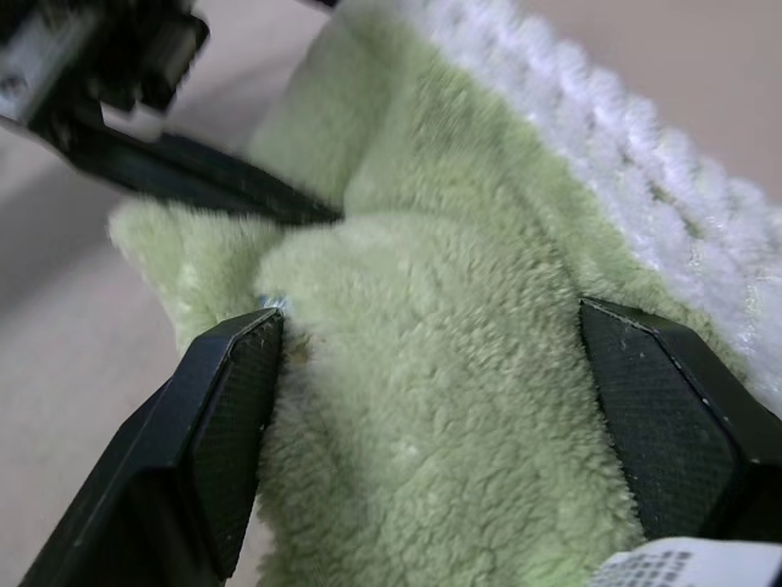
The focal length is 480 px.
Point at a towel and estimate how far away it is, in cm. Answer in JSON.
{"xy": [508, 186], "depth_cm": 10.2}
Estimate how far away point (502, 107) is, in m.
0.102
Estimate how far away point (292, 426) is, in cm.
8.2
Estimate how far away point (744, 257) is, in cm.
8.4
